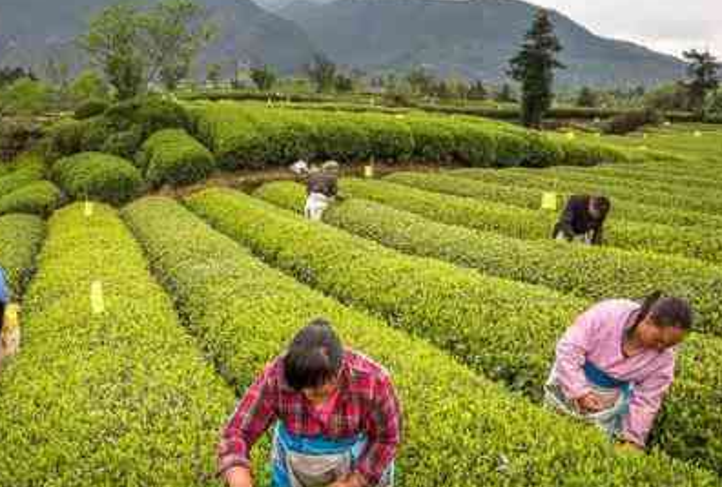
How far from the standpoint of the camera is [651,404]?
514cm

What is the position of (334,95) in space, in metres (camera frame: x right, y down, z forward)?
(-3.45, -18.21, 70.44)

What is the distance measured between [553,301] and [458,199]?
9.86 meters

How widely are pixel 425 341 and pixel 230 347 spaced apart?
2.72 meters

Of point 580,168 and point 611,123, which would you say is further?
point 611,123

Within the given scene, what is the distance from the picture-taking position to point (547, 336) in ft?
24.6

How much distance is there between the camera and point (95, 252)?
40.4 ft

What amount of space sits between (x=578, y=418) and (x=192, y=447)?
3749 millimetres

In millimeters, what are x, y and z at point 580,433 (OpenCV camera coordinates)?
(2015, 1756, 5169)

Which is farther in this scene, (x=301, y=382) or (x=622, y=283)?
(x=622, y=283)

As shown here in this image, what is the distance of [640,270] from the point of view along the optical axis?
10278mm

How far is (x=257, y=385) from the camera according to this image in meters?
3.48

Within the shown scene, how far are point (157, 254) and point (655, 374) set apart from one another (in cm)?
1090

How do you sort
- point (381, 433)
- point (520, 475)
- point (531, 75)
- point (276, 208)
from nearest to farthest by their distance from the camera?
1. point (381, 433)
2. point (520, 475)
3. point (276, 208)
4. point (531, 75)

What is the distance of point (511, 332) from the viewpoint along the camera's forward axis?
25.3ft

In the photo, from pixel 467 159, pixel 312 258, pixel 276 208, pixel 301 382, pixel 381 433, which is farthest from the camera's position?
pixel 467 159

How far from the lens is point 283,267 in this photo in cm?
1245

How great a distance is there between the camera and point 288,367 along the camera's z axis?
9.93 feet

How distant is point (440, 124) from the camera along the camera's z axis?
30.2 metres

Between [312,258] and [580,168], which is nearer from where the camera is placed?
[312,258]

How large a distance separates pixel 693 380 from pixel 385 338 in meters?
3.53

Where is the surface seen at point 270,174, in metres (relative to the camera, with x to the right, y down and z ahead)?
(-4.24, -3.18, 25.88)

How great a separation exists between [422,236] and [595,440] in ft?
29.6
